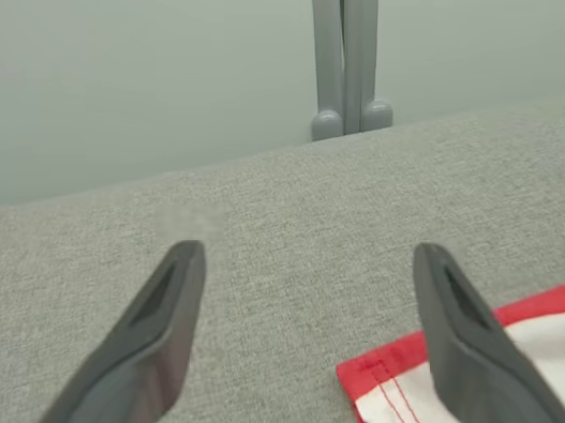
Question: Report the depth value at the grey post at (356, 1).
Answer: ~23.1 inches

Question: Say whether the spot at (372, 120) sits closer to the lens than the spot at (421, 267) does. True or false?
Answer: False

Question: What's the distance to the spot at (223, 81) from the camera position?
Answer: ~23.6 inches

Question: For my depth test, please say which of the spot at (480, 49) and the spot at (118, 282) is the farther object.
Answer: The spot at (480, 49)

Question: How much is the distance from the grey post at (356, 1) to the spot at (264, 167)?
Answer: ~13.4 inches

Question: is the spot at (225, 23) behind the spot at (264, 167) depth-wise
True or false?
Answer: True

